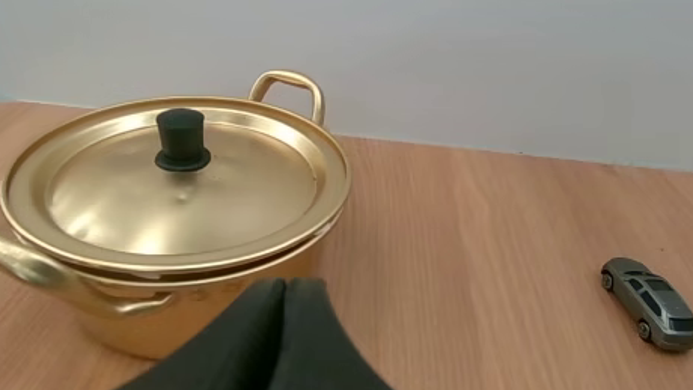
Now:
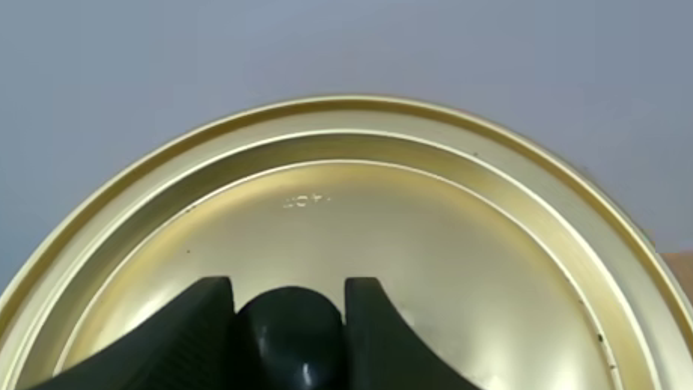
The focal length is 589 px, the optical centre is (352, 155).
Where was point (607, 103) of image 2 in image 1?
[369, 13]
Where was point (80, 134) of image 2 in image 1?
out of view
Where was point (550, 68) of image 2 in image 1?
out of view
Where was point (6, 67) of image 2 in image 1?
out of view
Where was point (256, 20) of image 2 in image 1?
out of view
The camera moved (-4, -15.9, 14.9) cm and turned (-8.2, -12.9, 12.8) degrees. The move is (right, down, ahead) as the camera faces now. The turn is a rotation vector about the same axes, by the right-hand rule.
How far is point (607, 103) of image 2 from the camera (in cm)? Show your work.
In image 1: (369, 13)
Lens distortion: small
Corrected for the turn = (369, 13) rotated by (8.2, 12.9, -12.8) degrees = (463, -101)
Parallax in y = -101 - 103 = -204 px
Pixels from centre = -101 - 155 = -256 px
Depth = (focal length · move down - pixels from centre · move ahead) / parallax = (589 · (-15.9) - (-256) · 14.9) / (-204) = (-9365.1 - (-3814.4)) / (-204) = -5550.7 / (-204) = 27.2 cm
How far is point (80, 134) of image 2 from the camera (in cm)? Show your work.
In image 1: out of view, so can't triangulate
Depth by eye ≈ 32.1 cm
